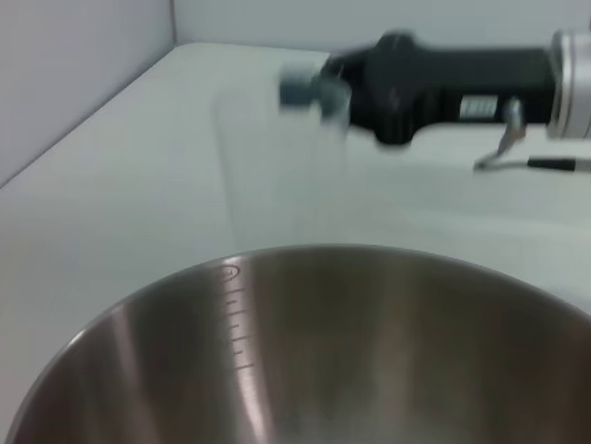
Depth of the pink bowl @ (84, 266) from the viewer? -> No pink bowl in view, so I can't say.
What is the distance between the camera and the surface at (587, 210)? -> 56.2 cm.
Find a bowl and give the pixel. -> (160, 352)
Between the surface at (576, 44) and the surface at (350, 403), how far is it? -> 20.2 cm.
